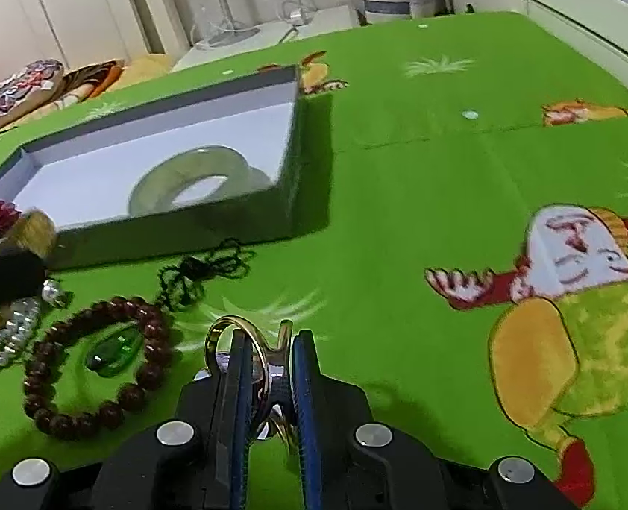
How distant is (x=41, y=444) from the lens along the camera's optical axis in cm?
16.4

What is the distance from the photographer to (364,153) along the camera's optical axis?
27.4cm

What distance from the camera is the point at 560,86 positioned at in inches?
11.39

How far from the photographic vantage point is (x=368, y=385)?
0.16 m

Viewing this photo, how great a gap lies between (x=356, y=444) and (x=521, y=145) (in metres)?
0.23

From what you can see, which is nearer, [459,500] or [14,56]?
[459,500]

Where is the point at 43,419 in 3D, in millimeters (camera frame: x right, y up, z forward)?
(-115, -74, 166)

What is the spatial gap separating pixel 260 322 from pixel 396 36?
1.223ft

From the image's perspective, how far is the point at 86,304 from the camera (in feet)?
0.75

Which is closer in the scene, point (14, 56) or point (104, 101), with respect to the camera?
point (104, 101)

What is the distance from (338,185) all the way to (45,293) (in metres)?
0.18

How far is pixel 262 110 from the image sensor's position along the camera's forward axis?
0.35m

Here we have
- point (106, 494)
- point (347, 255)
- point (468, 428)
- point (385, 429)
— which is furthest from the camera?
point (347, 255)

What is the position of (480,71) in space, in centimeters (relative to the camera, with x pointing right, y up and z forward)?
(13.7, 14.4, 33.3)

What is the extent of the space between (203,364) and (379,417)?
7.7 cm

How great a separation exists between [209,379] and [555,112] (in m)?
0.28

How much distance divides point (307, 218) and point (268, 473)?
134 mm

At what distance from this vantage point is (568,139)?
0.791 feet

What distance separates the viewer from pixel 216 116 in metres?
0.36

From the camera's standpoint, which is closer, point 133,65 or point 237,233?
point 237,233

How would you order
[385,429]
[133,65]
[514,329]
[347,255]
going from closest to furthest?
1. [385,429]
2. [514,329]
3. [347,255]
4. [133,65]

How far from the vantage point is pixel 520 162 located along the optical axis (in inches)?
9.27

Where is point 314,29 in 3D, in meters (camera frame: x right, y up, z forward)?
(0.011, 0.577, 1.084)
